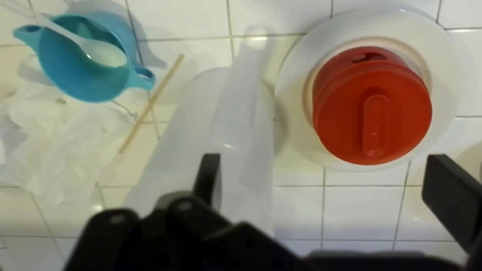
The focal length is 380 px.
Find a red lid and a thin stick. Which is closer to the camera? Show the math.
Red lid: pixel (370, 94), depth ≈ 36.1 cm
Thin stick: pixel (181, 57), depth ≈ 45.4 cm
Compare the depths: 36.1 < 45.4
Answer: red lid
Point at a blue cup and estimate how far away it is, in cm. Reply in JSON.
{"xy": [94, 83], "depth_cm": 43.6}
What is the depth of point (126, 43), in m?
0.40
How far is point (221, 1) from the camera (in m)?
0.41
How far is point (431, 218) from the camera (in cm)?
56.9
